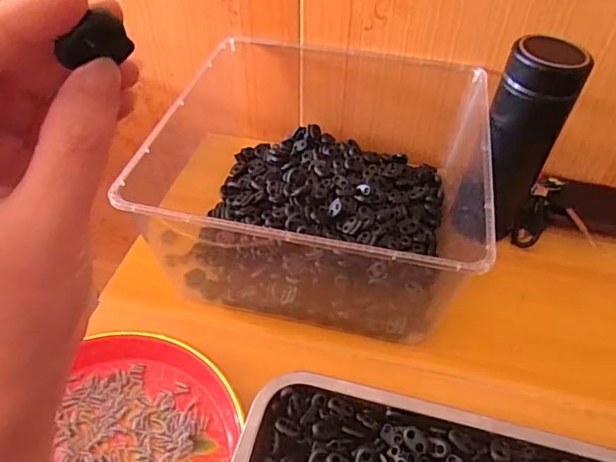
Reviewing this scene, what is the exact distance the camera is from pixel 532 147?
0.515 m

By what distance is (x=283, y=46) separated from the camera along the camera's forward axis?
0.635 meters

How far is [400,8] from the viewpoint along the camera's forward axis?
57.7 centimetres

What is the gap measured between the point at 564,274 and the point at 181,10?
1.841 ft

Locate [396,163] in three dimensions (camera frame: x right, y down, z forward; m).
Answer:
(0.114, -0.087, 0.648)

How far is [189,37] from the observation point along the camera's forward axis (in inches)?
26.02

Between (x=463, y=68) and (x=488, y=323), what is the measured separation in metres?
0.299

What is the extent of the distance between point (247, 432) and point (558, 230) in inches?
16.91

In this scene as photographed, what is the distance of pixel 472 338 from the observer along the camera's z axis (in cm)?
51.8

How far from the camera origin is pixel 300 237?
378mm

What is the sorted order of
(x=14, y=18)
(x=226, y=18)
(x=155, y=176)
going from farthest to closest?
1. (x=155, y=176)
2. (x=226, y=18)
3. (x=14, y=18)

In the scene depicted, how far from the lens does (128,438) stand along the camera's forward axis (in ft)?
1.327

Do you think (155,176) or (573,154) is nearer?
(573,154)

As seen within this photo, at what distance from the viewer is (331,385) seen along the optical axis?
0.408 metres

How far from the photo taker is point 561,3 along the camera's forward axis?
53.9 cm

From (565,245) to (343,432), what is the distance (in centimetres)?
35.8

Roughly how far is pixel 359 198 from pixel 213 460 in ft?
0.962

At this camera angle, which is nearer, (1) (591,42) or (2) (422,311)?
(2) (422,311)

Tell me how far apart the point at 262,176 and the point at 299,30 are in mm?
188

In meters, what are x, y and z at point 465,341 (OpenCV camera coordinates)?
(0.161, 0.113, 0.515)

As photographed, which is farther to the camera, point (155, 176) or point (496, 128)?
point (155, 176)

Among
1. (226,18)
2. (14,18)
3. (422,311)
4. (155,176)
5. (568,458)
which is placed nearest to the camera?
(14,18)

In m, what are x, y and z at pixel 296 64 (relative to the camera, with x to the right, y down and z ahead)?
(-0.015, -0.214, 0.649)
